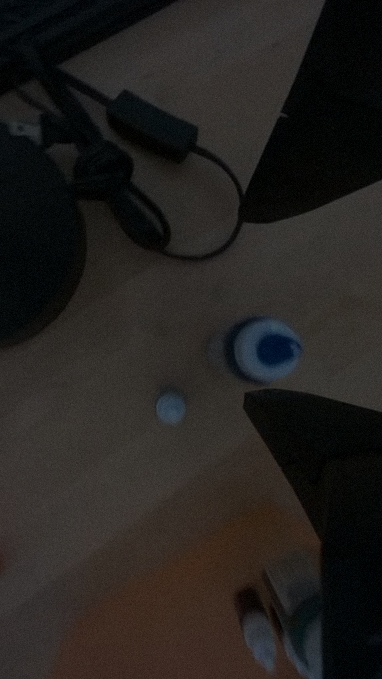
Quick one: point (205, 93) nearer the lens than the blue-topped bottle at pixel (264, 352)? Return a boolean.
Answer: false
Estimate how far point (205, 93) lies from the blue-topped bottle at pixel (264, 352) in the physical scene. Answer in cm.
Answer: roughly 21.8 centimetres
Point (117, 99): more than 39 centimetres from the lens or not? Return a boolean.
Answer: false
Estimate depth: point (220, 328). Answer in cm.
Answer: roughly 25.2 centimetres
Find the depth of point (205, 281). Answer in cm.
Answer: roughly 25.3 centimetres
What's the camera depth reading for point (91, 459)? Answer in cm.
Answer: roughly 24.0 centimetres
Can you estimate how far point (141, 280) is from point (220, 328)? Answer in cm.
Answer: roughly 6.7 centimetres
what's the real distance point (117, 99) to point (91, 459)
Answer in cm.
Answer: roughly 25.2 centimetres
